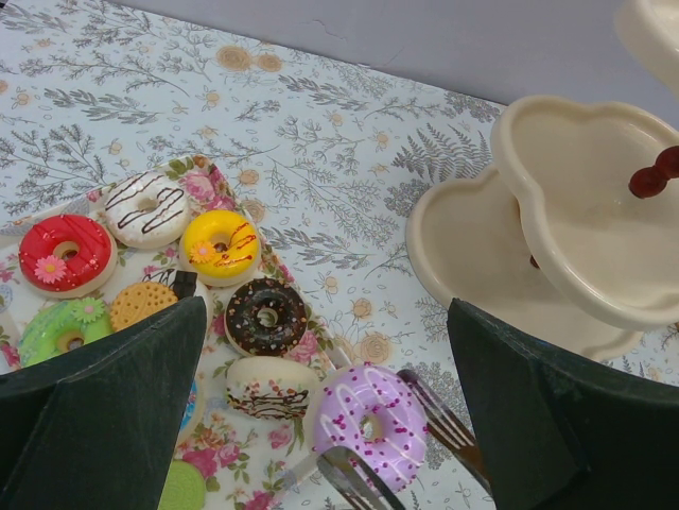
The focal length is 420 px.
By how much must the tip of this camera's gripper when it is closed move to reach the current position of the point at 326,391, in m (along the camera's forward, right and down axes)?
(0.070, -0.001, 0.052)

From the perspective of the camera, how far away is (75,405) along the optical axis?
0.243 feet

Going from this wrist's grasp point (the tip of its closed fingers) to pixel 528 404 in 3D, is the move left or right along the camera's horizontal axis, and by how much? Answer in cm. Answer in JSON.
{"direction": "right", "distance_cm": 4.5}

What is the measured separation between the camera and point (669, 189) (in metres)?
0.354

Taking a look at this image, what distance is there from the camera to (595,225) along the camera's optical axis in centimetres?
32.1

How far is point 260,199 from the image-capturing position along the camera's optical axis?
414 mm

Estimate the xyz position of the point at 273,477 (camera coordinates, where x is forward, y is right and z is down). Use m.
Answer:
(0.318, -0.045, 0.168)

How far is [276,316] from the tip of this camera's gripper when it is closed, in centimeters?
20.5

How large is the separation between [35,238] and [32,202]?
0.226ft

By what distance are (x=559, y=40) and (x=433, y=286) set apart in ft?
1.083

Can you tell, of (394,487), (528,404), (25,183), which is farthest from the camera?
(25,183)

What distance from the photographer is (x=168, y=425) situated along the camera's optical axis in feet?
0.383

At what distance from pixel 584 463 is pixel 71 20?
57.4 cm

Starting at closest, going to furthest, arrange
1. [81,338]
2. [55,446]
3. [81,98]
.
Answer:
[55,446] < [81,338] < [81,98]

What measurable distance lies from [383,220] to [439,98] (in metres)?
0.212

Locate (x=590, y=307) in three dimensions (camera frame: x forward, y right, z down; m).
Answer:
(0.281, 0.177, 0.033)

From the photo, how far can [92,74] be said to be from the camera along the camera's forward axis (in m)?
0.424

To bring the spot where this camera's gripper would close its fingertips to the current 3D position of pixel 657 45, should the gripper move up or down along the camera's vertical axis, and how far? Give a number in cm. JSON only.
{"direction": "up", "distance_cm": 13.8}

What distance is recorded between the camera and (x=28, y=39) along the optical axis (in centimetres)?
42.2

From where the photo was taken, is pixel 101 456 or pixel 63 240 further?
pixel 63 240

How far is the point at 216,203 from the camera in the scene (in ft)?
1.295

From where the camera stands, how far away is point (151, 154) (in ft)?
1.327

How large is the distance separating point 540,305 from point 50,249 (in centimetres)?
45.9

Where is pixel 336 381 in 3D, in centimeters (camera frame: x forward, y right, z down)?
(22.2, 0.3, 6.6)

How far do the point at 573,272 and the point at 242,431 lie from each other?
10.60 inches

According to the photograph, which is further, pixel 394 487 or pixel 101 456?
pixel 394 487

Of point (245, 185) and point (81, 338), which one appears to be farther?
point (245, 185)
